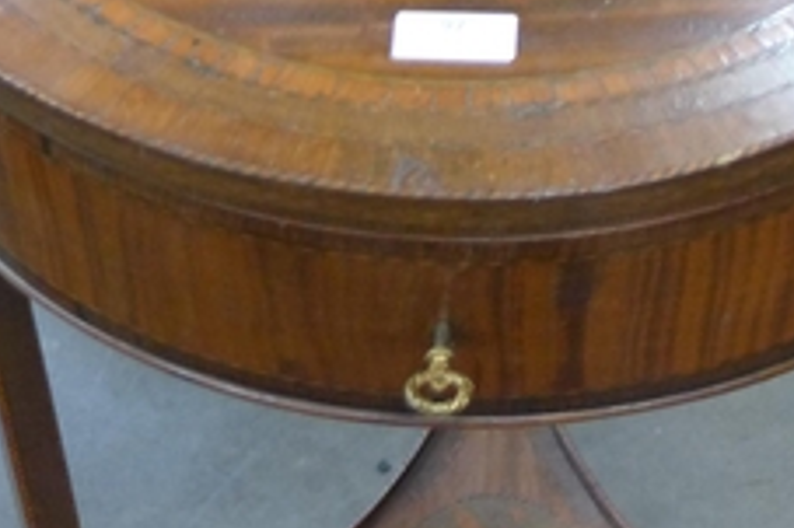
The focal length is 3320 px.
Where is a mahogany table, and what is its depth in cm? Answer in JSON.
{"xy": [484, 36], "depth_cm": 119.2}
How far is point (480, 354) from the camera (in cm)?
119.6
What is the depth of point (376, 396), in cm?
121.9
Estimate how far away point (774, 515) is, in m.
1.90
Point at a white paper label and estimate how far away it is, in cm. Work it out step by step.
Pixel: (452, 36)
Endpoints: (393, 36), (519, 40)
Apparent size = sqrt((519 - 393)^2 + (40 - 36)^2) = 126 px
Actual size ≈ 4.5 cm
Depth = focal length * actual size / apparent size = 3320 * 4.5 / 126 = 118.6 cm
